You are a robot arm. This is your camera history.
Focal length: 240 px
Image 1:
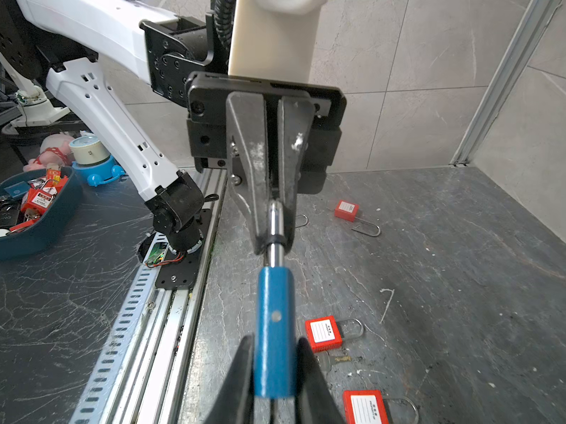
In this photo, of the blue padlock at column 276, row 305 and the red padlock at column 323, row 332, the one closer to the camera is the blue padlock.
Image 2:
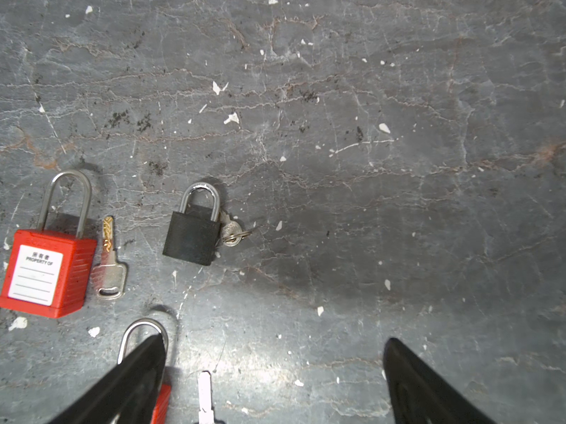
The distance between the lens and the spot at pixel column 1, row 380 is 15 centimeters.
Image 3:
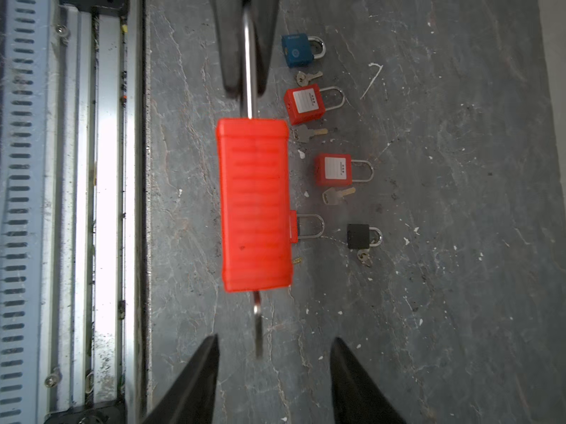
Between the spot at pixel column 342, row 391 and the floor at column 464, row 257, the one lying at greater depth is the floor at column 464, row 257.
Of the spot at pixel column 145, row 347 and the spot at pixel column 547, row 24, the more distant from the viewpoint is the spot at pixel column 547, row 24.
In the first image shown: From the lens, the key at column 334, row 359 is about 35 centimeters away.
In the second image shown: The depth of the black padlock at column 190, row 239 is 16 centimeters.
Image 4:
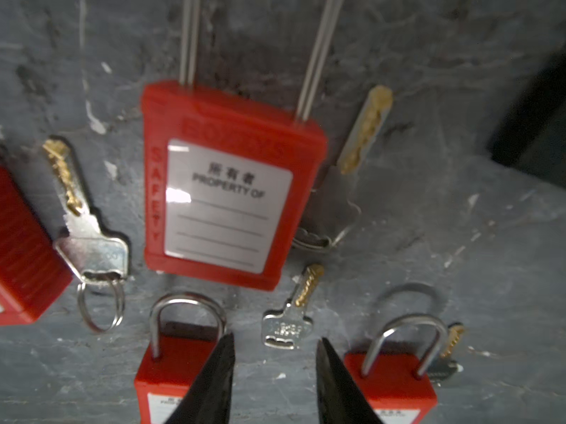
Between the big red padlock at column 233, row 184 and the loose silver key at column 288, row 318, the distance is 8 centimeters.
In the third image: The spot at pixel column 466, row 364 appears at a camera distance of 38 centimeters.
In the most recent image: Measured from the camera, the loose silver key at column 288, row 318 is 11 centimeters away.
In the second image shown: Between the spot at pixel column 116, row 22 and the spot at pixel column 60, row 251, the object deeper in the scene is the spot at pixel column 116, row 22.
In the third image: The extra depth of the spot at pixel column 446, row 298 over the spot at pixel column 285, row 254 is 31 centimeters.
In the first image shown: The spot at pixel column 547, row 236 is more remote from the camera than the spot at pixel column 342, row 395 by 20 centimeters.
